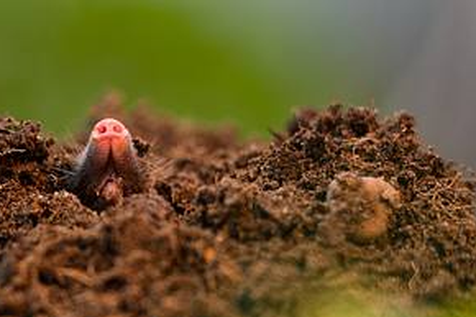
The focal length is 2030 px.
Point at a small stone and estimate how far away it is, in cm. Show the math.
Position in the image: (361, 206)
Edges: (327, 201), (398, 207)
Apparent size = √((398 − 327)² + (207 − 201)²) = 71 px
Physical size ≈ 1.7 cm
Distance from the camera = focal length × physical size ÷ apparent size = 2030 × 1.7 ÷ 71 = 48.6 cm
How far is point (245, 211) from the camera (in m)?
0.471
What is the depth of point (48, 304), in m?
0.440
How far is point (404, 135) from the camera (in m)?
0.544
